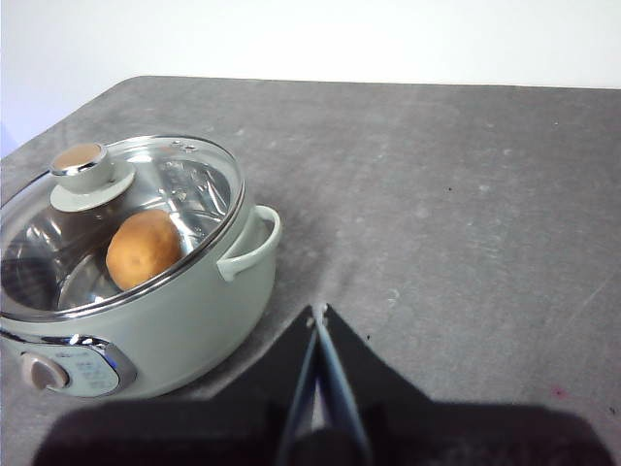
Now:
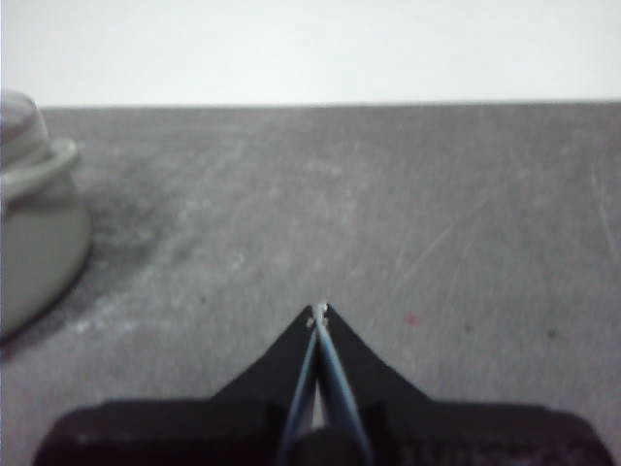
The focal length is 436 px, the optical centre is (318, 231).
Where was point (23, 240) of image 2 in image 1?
[242, 294]
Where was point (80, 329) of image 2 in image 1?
hidden
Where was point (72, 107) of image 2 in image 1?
[223, 78]
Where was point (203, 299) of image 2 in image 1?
[367, 336]
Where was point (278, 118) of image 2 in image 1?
[421, 105]
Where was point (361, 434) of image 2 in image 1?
on the gripper
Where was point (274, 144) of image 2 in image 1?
[418, 143]
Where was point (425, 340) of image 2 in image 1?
hidden
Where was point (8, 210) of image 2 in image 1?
[235, 279]
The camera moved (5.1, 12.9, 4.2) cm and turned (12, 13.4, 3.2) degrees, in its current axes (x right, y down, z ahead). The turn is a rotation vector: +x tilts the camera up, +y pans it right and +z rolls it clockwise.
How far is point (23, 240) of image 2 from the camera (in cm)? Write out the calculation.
Match in image 1: (242, 294)
Lens distortion: small
Without the rotation = (242, 294) rotated by (-12, -13.4, -3.2) degrees = (129, 409)
Parallax in y = 409 - 240 = 169 px
Pixels from centre = 409 - 231 = 178 px
Depth = (focal length * move down - pixels from centre * move ahead) / parallax = (436 * 12.9 - 178 * 4.2) / 169 = (5624.4 - 747.6) / 169 = 4876.8 / 169 = 28.9 cm
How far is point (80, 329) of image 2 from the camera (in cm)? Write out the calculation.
Match in image 1: hidden, so can't triangulate
Depth by eye ~ 32.0 cm
